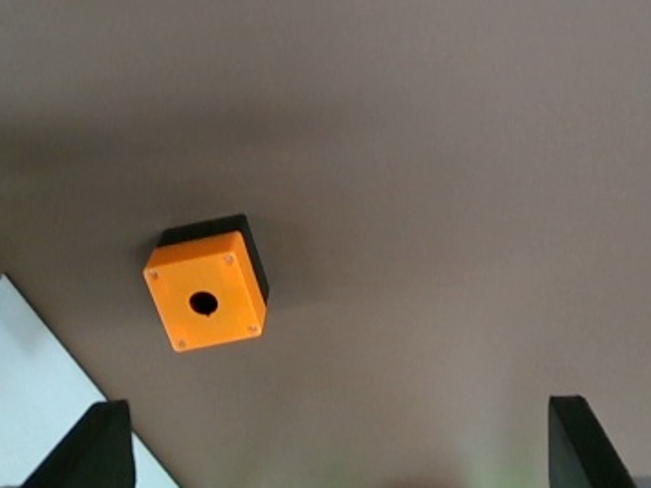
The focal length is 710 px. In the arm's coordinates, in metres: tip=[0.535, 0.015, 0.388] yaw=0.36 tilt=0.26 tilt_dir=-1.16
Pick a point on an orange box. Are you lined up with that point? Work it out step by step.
Orange box: at (203, 269)
Spot straight below the gripper: (361, 40)
Gap right in the image ~ -0.121 m
Gap up in the image ~ -0.159 m
Image right, in the arm's axes = (cos(yaw), sin(yaw)) = (cos(0.36), sin(0.36)) = (0.936, 0.352)
Image up, in the arm's axes = (-sin(yaw), cos(yaw)) = (-0.352, 0.936)
Move = gap right * image right + gap up * image up = -0.121 * (0.936, 0.352) + (-0.159) * (-0.352, 0.936) = (-0.057, -0.191) m
Goal = tip + move = (0.535, 0.015) + (-0.057, -0.191) = (0.478, -0.176) m
Distance to move = sqrt((-0.057)**2 + (-0.191)**2) = 0.199 m
Lined up (within 0.02 m)? 0.199 >= 0.02, so no
